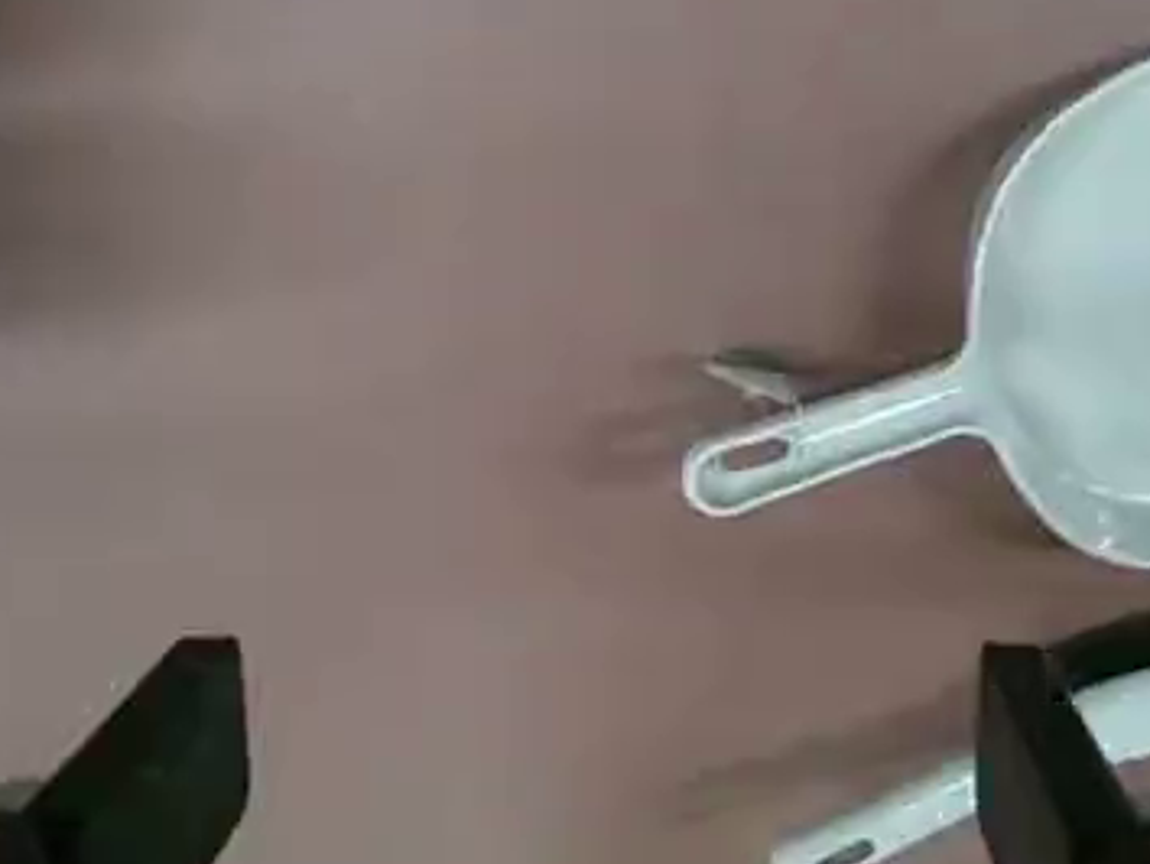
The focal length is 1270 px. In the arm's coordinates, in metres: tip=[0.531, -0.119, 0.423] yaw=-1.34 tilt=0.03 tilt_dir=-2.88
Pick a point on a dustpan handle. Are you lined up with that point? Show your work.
Dustpan handle: pixel (781, 456)
Where the gripper would land: (684, 220)
Gap right in the picture ≈ 0.044 m
Gap up in the picture ≈ -0.109 m
Picture right, in the arm's axes = (cos(yaw), sin(yaw)) = (cos(-1.34), sin(-1.34)) = (0.229, -0.973)
Picture up, in the arm's axes = (-sin(yaw), cos(yaw)) = (0.973, 0.229)
Move = gap right · picture right + gap up · picture up = 0.044 · (0.229, -0.973) + (-0.109) · (0.973, 0.229) = (-0.096, -0.068) m
Target = tip + move = (0.531, -0.119) + (-0.096, -0.068) = (0.435, -0.187) m
Length of the move = √((-0.096)² + (-0.068)²) = 0.118 m
Lined up (within 0.02 m)? 0.118 ≥ 0.02, so no
